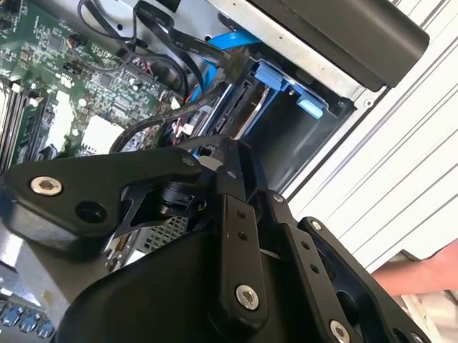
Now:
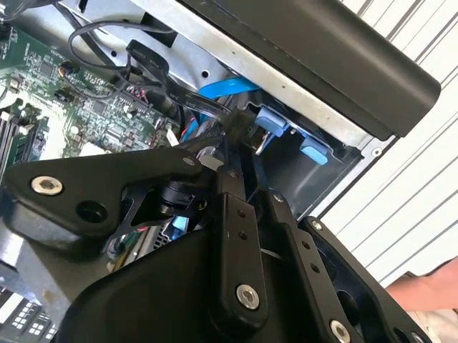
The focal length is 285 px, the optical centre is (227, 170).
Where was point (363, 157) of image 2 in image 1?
[356, 108]
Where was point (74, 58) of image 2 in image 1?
[81, 30]
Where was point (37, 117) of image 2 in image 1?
[46, 90]
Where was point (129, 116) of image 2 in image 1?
[135, 88]
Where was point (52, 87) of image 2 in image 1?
[61, 60]
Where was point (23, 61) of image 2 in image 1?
[33, 33]
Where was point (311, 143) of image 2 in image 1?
[308, 97]
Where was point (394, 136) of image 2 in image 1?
[385, 87]
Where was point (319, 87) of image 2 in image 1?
[314, 38]
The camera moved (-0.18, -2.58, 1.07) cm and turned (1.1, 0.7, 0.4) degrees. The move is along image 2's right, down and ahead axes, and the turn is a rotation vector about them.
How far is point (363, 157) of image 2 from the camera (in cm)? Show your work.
Match in image 1: (356, 108)
Lens distortion: small
With the camera's turn undone = (356, 108) rotated by (-1.1, -0.7, -0.4) degrees = (351, 113)
Parallax in y = 113 − 157 = -44 px
Pixels from centre = 113 − 170 = -57 px
Depth = (focal length × move down − pixels from centre × move ahead) / parallax = (285 × (-2.58) − (-57) × 1.07) / (-44) = (-735.3 − (-60.99)) / (-44) = -674.31 / (-44) = 15.3 cm
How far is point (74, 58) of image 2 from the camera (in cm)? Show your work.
Match in image 1: (81, 30)
Lens distortion: small
With the camera's turn undone = (81, 30) rotated by (-1.1, -0.7, -0.4) degrees = (77, 37)
Parallax in y = 37 − 58 = -21 px
Pixels from centre = 37 − 170 = -133 px
Depth = (focal length × move down − pixels from centre × move ahead) / parallax = (285 × (-2.58) − (-133) × 1.07) / (-21) = (-735.3 − (-142.31)) / (-21) = -592.99 / (-21) = 28.2 cm
